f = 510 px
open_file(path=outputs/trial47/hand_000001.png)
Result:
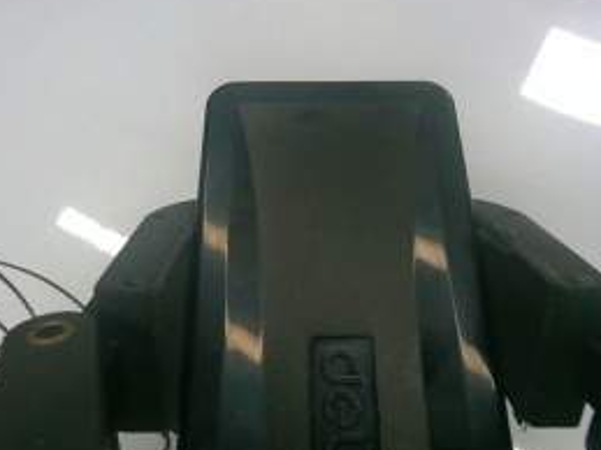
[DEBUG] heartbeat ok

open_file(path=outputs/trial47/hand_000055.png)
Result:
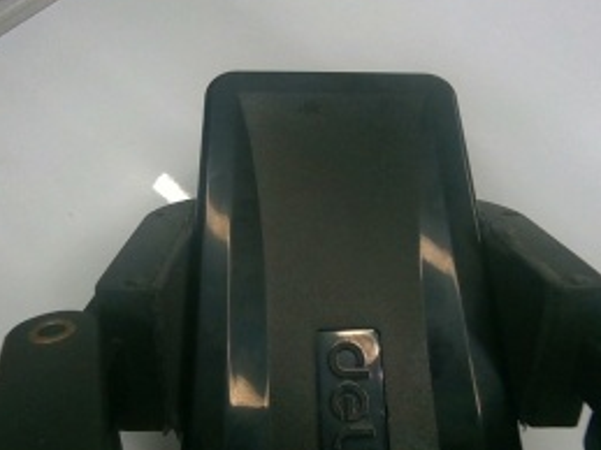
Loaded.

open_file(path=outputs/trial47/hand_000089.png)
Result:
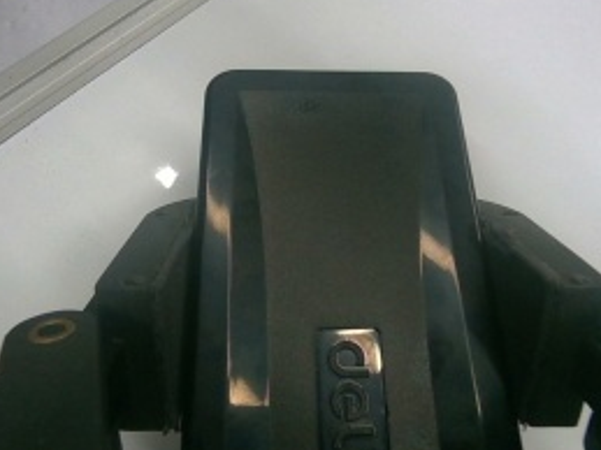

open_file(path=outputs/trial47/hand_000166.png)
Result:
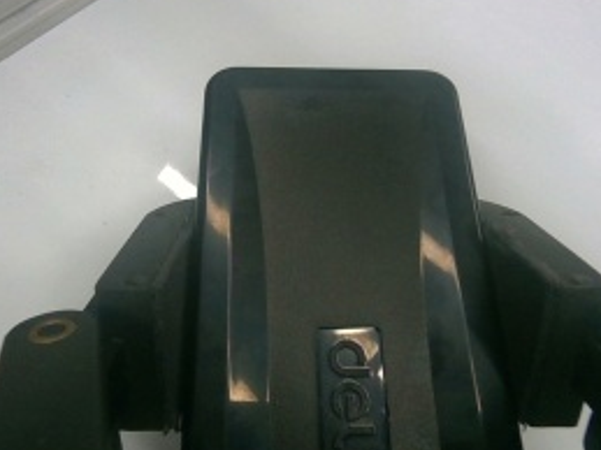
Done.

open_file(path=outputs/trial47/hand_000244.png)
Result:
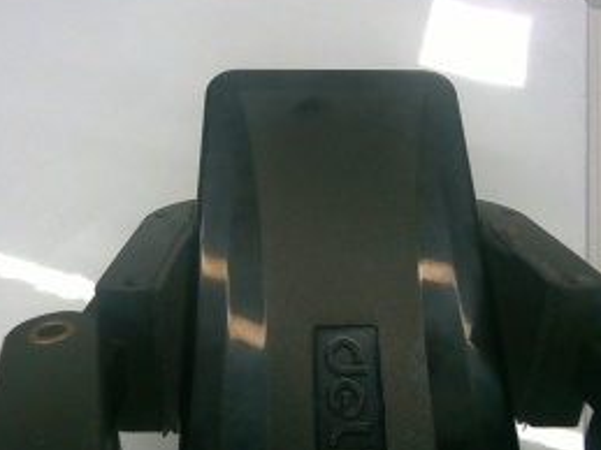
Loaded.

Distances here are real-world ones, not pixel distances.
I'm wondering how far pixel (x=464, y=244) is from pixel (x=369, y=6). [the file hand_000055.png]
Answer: Around 10.2 centimeters
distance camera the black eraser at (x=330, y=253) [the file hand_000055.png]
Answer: Around 8.2 centimeters
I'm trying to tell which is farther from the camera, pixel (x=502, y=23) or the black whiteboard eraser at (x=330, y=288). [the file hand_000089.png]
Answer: Pixel (x=502, y=23)
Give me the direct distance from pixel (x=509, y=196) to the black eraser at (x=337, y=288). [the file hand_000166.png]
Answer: Around 7.3 centimeters
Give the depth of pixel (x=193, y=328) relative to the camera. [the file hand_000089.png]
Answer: Around 8.1 centimeters
